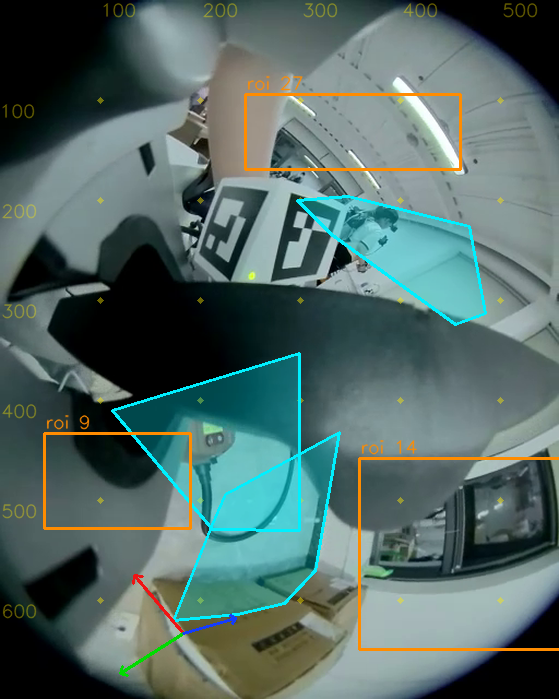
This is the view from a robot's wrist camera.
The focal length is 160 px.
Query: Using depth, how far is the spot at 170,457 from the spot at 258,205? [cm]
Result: About 14.4 cm.
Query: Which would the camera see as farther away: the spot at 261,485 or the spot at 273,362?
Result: My answer is the spot at 261,485.
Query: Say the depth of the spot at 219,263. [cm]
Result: Its depth is about 11.0 cm.
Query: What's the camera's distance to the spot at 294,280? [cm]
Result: 12.8 cm or so.
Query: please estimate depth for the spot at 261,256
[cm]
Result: Roughly 10.4 cm from the viewpoint.
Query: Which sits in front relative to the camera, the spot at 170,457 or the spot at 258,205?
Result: The spot at 170,457 is closer.
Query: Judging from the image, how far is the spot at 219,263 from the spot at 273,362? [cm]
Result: Close to 8.8 cm.
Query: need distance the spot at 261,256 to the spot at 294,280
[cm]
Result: Best guess: 3.5 cm.
